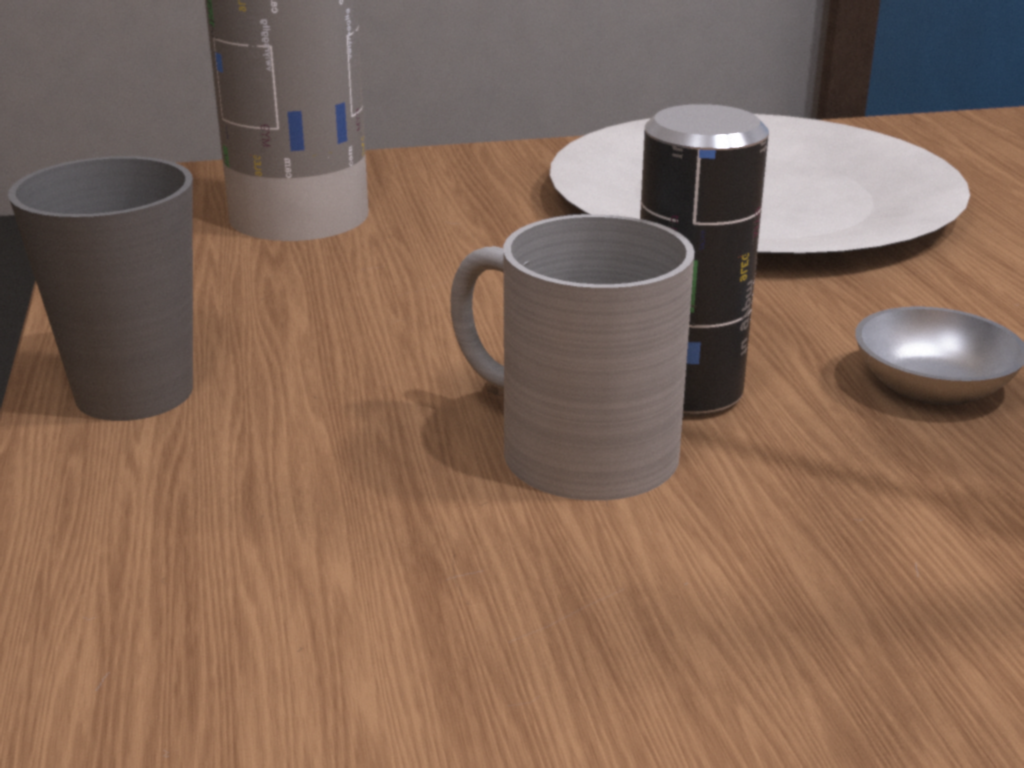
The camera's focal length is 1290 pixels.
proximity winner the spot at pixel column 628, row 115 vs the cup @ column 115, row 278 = cup @ column 115, row 278
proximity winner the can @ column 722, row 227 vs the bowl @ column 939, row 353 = can
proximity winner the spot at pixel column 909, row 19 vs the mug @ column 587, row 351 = mug @ column 587, row 351
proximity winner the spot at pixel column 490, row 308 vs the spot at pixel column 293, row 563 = spot at pixel column 293, row 563
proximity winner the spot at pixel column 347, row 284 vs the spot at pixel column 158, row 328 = spot at pixel column 158, row 328
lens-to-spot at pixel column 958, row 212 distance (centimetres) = 77.9
